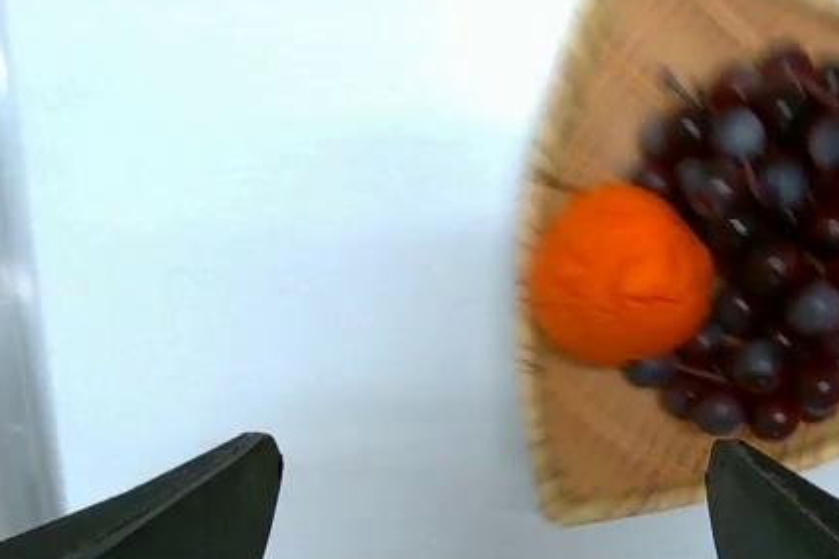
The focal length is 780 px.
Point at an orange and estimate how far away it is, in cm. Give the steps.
Location: (620, 275)
Endpoints: (555, 344), (680, 218)
Apparent size = √((680 - 555)² + (344 - 218)²) = 177 px
Real size ≈ 6.4 cm
Depth = focal length · real size / apparent size = 780 · 6.4 / 177 = 28.2 cm
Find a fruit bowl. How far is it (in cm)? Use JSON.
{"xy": [678, 2], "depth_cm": 29.6}
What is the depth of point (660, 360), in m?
0.311
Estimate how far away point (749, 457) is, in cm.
12.9
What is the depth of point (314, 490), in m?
0.377
